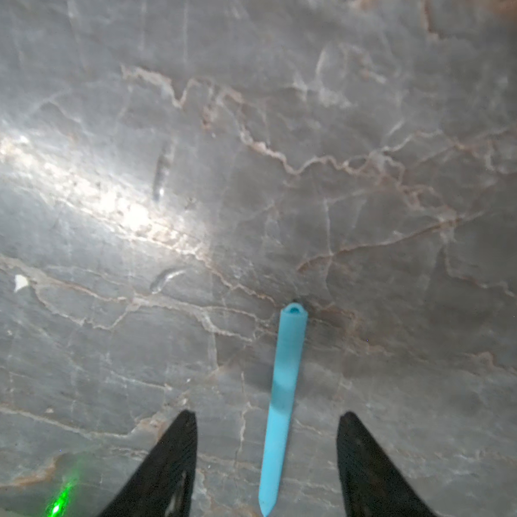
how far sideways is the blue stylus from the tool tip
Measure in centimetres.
0.5 cm to the right, approximately.

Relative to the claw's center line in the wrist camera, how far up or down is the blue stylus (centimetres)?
Offset is 2.9 cm up.

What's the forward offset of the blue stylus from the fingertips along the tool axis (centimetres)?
Estimated 1.7 cm.

